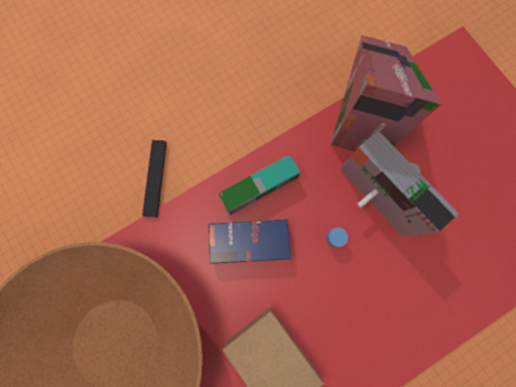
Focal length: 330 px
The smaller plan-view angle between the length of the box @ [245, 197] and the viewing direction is 66 deg.
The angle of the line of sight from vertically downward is 11 deg.
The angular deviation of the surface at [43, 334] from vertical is 45 deg.
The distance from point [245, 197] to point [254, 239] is 4 cm.
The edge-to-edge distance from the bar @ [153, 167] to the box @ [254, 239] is 5 cm.
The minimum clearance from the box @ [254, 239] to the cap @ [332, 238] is 4 cm.
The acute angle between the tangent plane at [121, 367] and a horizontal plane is 0 deg.
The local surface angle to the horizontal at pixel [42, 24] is 0 deg.
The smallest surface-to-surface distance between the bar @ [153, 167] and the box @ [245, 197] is 6 cm.
